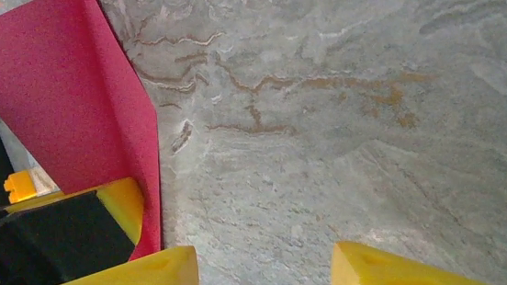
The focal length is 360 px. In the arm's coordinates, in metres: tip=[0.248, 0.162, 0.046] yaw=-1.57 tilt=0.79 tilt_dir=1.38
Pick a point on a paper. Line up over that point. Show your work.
Paper: pixel (49, 64)
Where the gripper would land: (336, 212)
Offset right in the picture ≈ -0.169 m
Offset up in the picture ≈ 0.037 m
Picture right, in the arm's axes = (cos(yaw), sin(yaw)) = (cos(-1.57), sin(-1.57)) = (0.001, -1.000)
Picture up, in the arm's axes = (-sin(yaw), cos(yaw)) = (1.000, 0.001)
Move = offset right · picture right + offset up · picture up = -0.169 · (0.001, -1.000) + 0.037 · (1.000, 0.001) = (0.037, 0.169) m
New position = tip + move = (0.248, 0.162) + (0.037, 0.169) = (0.285, 0.331) m
Length of the move = √(0.037² + 0.169²) = 0.173 m
Lined up to begin with (within 0.02 m)? 0.173 ≥ 0.02, so no
